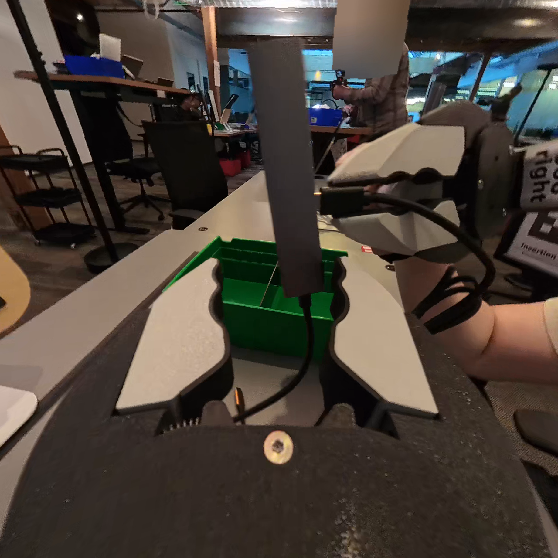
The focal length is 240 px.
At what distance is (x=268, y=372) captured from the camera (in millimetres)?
374

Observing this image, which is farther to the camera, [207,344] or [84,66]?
[84,66]

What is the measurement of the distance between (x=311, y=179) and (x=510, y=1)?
22.307 ft

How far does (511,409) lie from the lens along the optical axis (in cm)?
107.7

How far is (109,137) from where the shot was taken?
7.606ft

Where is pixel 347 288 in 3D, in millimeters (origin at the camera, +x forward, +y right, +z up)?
(102, 29, -4)

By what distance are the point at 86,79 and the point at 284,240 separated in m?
2.42

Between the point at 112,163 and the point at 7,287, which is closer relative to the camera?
the point at 7,287

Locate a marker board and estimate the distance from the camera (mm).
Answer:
[545,246], 595 mm

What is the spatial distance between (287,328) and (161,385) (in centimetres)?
29.9

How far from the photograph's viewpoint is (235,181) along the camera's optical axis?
13.968ft

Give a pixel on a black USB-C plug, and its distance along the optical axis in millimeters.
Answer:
[341, 200], 112 millimeters

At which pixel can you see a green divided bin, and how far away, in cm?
(273, 328), 36.3 cm

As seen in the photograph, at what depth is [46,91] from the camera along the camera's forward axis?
4.318ft

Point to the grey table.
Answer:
(84,315)

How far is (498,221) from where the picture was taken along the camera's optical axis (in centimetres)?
16.8

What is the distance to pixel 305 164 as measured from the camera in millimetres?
105

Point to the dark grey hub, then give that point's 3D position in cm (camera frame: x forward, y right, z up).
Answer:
[283, 157], at (10.3, 0.2, 5.2)

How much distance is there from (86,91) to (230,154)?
9.991 ft

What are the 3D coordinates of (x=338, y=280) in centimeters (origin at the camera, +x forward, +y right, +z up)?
(11.8, 2.9, 0.0)

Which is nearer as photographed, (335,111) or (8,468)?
(8,468)

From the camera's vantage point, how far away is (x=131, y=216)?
2726 millimetres

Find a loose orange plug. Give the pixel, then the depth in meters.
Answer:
[238, 397], 0.332 meters
